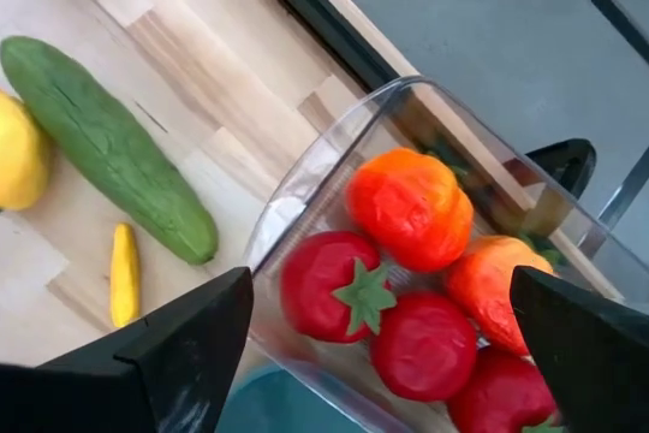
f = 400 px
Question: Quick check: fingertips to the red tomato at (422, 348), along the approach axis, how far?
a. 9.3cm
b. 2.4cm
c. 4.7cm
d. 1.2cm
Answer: a.

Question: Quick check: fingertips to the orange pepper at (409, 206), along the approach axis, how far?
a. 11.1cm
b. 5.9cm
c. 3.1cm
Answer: a.

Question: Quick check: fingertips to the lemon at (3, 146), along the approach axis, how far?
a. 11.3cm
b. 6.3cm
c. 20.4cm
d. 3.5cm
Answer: a.

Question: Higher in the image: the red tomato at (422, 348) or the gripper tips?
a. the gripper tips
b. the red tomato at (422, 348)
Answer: a.

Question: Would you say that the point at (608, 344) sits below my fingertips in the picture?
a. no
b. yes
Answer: b.

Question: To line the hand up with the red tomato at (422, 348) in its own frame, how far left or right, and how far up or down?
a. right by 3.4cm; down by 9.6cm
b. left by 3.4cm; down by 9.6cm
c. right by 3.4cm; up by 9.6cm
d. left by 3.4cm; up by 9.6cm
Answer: a.

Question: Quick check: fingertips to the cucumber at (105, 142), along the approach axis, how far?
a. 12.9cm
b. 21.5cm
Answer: a.

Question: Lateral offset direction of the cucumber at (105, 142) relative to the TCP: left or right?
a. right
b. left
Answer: b.

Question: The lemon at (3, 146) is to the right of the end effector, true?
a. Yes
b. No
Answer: b.

